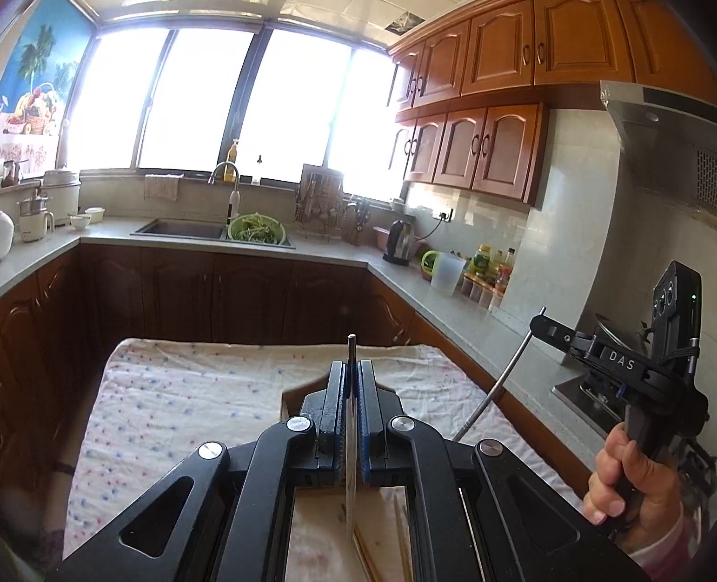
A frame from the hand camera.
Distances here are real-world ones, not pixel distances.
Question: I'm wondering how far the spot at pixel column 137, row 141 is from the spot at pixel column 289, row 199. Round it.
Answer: 1.2 meters

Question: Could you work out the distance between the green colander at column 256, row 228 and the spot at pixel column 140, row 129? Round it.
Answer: 1.2 meters

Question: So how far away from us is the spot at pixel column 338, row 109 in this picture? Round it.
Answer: 1.7 meters

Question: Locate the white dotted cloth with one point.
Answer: column 185, row 391

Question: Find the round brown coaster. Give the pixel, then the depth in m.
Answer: I can't spot any round brown coaster.

